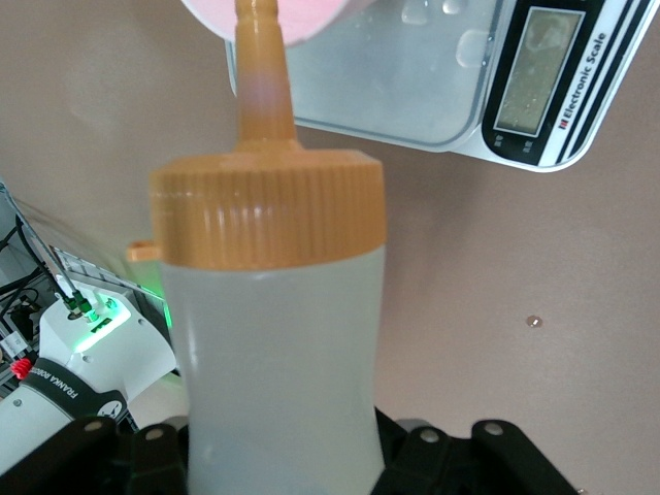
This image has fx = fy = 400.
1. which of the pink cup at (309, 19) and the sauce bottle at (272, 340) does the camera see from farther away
the pink cup
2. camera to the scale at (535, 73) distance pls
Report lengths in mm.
186 mm
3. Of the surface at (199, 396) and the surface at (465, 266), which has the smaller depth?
the surface at (199, 396)
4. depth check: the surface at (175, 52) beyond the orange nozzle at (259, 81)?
yes
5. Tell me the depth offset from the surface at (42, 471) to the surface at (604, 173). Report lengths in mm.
125 mm
